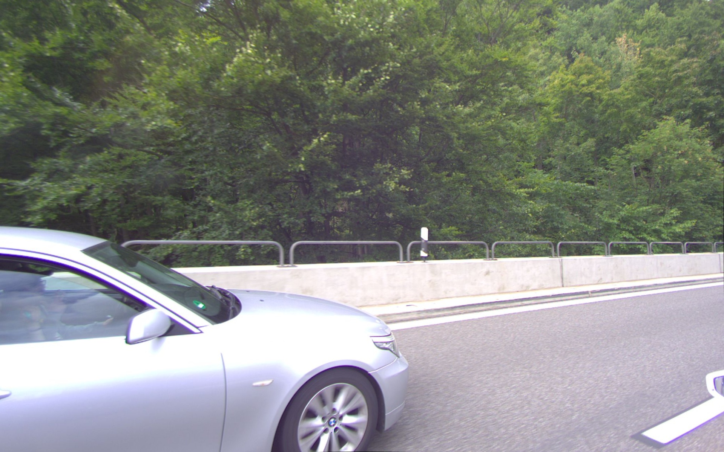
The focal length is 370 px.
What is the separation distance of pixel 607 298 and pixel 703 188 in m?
14.8

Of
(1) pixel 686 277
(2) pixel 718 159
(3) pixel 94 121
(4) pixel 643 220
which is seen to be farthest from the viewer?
(2) pixel 718 159

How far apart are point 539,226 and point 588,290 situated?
10996mm

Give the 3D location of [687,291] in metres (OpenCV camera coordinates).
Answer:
(8.07, 1.51, 9.30)

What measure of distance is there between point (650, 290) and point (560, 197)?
1005 centimetres

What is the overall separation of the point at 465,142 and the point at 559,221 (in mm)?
9338

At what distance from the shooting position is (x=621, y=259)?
430 inches

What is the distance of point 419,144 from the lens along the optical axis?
39.1ft

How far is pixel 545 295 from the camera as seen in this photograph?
26.4 ft

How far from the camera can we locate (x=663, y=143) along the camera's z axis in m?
17.3

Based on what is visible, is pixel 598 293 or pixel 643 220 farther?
pixel 643 220

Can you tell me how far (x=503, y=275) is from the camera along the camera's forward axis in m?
8.40

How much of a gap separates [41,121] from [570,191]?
65.0 feet

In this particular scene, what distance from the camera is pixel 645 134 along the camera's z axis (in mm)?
17721

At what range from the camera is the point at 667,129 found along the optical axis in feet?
58.3

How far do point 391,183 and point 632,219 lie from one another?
48.5ft

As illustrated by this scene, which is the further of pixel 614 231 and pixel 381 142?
pixel 614 231

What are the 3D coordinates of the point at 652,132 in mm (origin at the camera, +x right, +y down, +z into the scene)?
(13743, -4450, 17744)

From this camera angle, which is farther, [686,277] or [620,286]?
[686,277]

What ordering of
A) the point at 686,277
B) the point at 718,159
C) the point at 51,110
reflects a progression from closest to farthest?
the point at 51,110 → the point at 686,277 → the point at 718,159

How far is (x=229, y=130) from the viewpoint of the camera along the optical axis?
364 inches

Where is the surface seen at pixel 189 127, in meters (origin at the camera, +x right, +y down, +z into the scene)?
(-4.11, -2.28, 8.68)

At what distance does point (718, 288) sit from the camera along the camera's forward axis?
32.1ft
